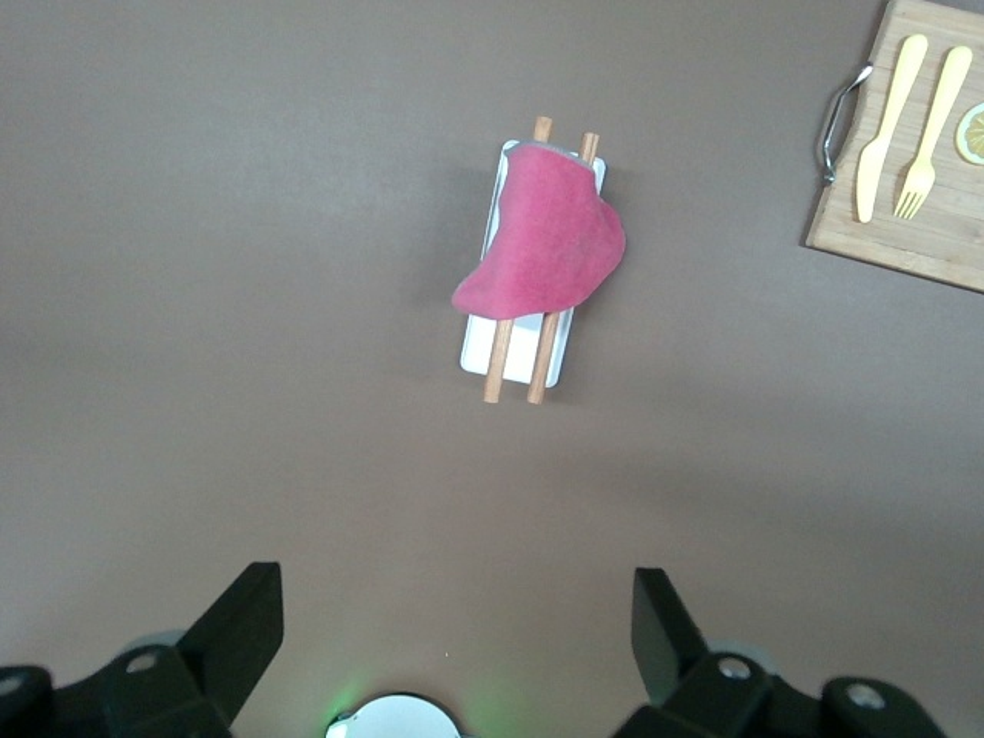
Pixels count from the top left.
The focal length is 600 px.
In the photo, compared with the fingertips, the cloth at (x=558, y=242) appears higher.
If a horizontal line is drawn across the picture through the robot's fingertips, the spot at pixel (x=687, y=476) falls above it.
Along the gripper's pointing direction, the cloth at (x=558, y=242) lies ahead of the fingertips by 355 mm.
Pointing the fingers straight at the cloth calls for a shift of 62 mm right and 145 mm up.
